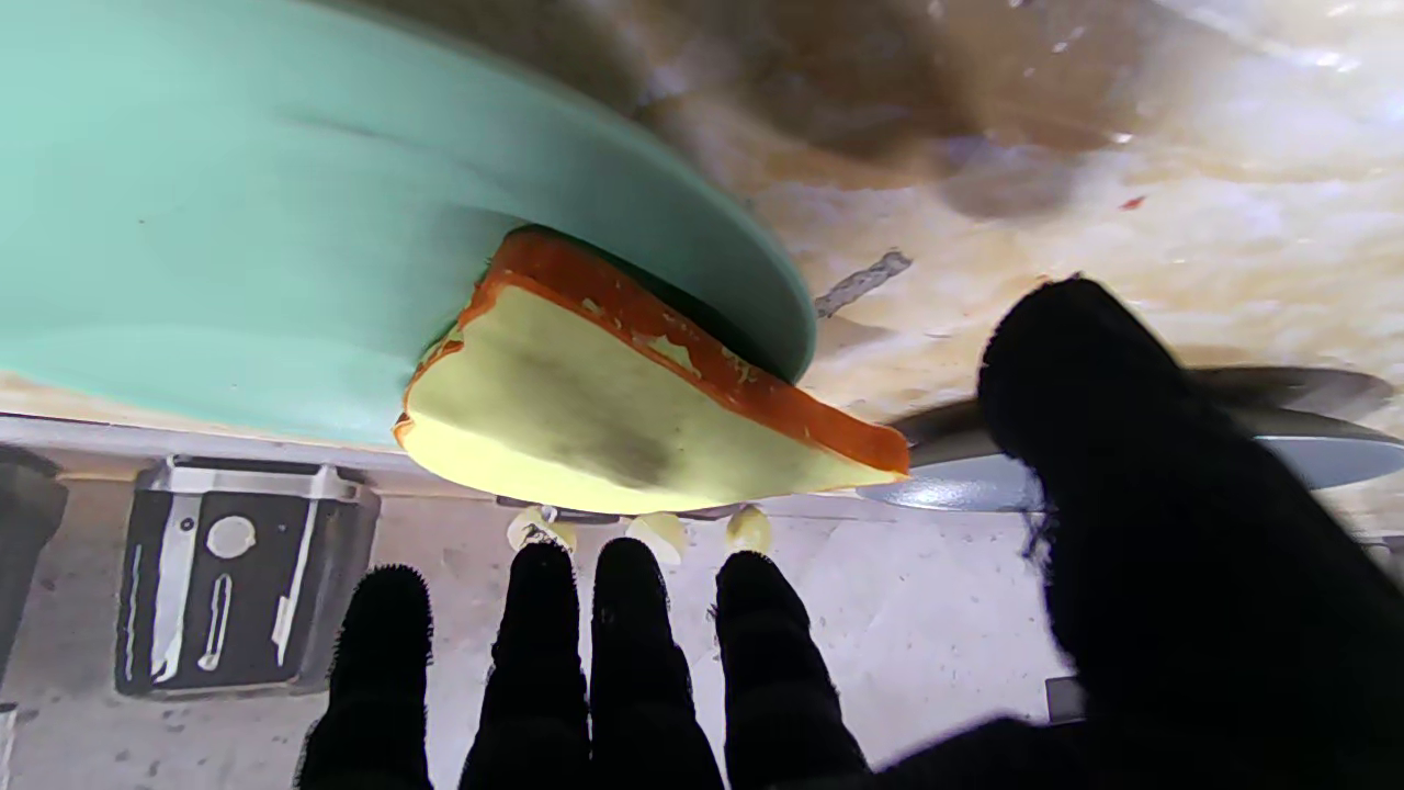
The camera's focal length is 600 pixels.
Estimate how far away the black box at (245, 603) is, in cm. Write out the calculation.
Actual size ≈ 11.3 cm
Edges: (238, 693), (257, 460)
Size in pixels = √((257 - 238)² + (693 - 460)²) = 234 px
Distance from the camera = focal length · actual size / size in pixels = 600 · 11.3 / 234 = 29.0 cm
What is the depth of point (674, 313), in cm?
11.7
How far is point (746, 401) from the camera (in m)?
0.128
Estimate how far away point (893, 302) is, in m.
0.145
